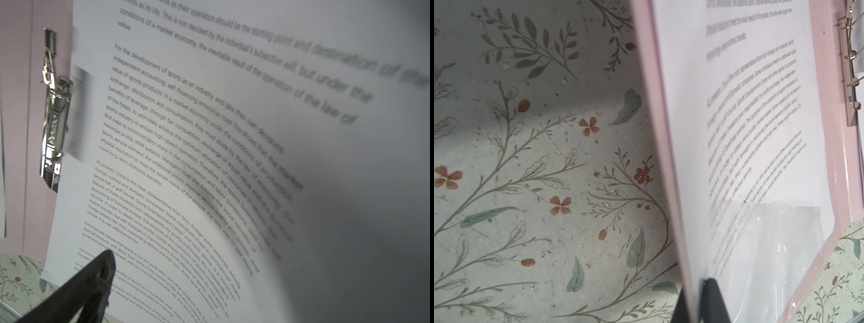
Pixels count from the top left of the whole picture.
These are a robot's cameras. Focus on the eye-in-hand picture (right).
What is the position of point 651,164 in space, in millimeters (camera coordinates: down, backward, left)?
(2, -196, -4)

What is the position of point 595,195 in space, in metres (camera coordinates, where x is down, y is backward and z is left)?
(0.022, -0.194, 0.035)

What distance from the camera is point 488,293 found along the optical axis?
196mm

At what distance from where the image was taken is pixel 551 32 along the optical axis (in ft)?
0.546

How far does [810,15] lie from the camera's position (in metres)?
0.176

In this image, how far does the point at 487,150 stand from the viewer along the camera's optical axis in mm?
176

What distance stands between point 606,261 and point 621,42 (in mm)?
150

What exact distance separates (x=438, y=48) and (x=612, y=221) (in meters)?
0.138

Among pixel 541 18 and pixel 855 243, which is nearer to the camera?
pixel 541 18

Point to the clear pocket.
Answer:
(775, 236)

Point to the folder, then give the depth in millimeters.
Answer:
(841, 165), 220 millimeters

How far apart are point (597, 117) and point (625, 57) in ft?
0.140

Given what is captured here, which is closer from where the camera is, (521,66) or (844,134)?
(521,66)

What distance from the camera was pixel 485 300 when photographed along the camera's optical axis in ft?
0.646

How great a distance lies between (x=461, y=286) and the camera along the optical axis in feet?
0.630

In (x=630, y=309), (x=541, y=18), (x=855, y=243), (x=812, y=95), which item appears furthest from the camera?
(x=855, y=243)

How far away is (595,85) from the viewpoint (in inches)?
6.98

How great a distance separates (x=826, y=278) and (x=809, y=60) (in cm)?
22.9

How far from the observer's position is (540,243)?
195 millimetres
